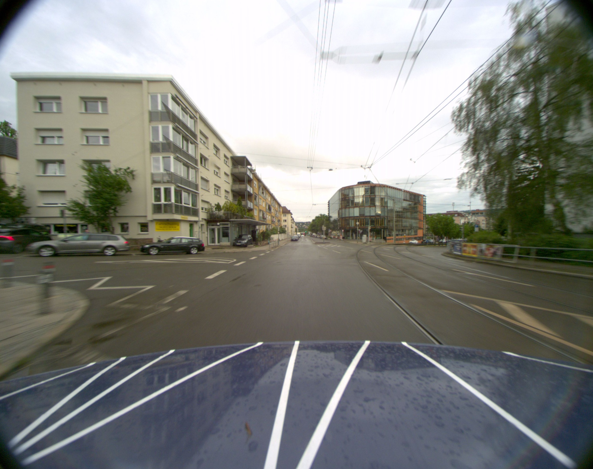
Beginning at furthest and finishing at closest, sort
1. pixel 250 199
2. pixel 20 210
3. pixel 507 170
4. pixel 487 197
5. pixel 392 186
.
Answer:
pixel 392 186 > pixel 250 199 > pixel 20 210 > pixel 487 197 > pixel 507 170

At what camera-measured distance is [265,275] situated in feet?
27.8

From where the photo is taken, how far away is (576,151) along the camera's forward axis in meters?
12.3

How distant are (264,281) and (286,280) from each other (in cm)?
76

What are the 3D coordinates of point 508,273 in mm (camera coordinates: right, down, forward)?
(8442, 1472, 8331)

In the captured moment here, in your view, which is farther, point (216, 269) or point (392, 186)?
point (392, 186)

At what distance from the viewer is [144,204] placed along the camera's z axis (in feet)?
62.1

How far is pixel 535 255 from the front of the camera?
39.1ft

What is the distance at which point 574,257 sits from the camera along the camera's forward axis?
10.2 metres

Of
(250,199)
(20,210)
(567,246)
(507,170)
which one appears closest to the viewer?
(567,246)

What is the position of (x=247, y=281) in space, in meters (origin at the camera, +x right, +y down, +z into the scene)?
(-1.80, 1.58, 7.45)

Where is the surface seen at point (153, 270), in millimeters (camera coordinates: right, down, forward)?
(-6611, 1533, 9573)

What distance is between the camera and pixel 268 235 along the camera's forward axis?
36704 millimetres

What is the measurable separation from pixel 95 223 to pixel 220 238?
14.4 metres

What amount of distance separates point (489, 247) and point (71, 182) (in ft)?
108

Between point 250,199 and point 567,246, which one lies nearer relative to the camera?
point 567,246

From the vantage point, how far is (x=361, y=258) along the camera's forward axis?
1327 centimetres

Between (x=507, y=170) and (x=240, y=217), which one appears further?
(x=240, y=217)

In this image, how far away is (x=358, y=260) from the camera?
11.8m

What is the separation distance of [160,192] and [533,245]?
1063 inches

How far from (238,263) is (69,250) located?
34.0 ft

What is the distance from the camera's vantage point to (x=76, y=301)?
5221 mm

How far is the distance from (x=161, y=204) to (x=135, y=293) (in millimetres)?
15419
